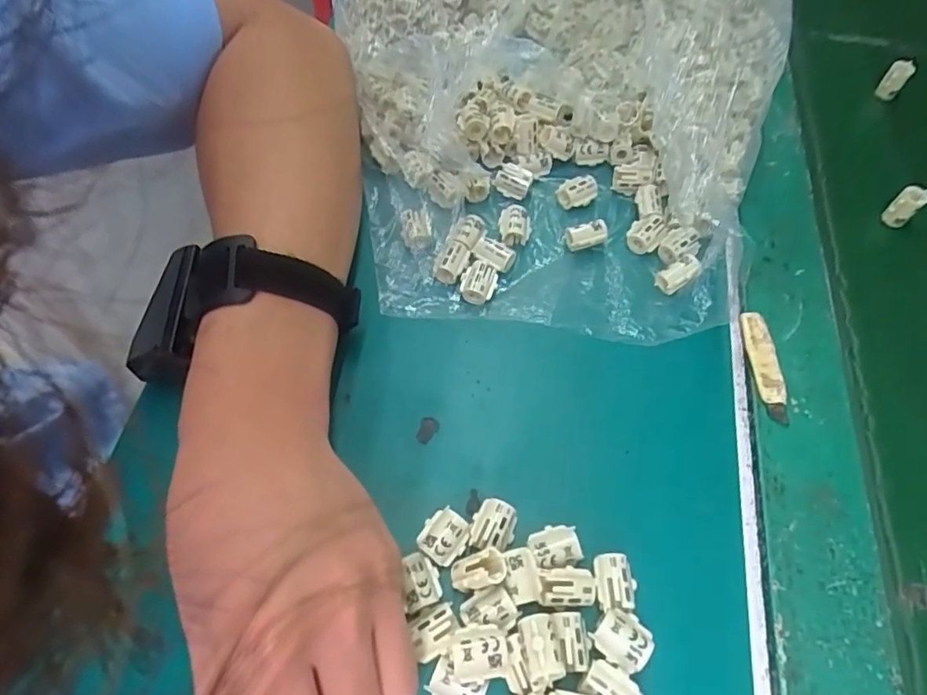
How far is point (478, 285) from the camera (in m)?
0.31
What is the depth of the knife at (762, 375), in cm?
28.9
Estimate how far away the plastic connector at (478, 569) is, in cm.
23.4
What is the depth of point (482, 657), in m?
0.21
